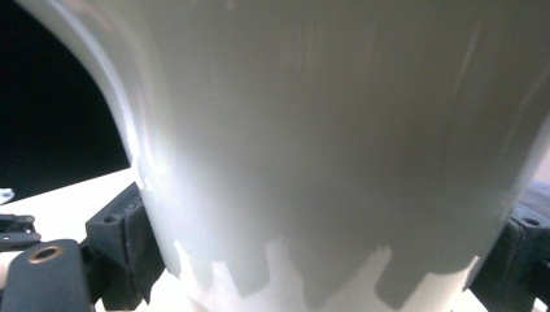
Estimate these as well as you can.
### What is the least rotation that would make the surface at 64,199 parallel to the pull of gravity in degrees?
roughly 90 degrees

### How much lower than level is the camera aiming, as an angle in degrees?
roughly 28 degrees

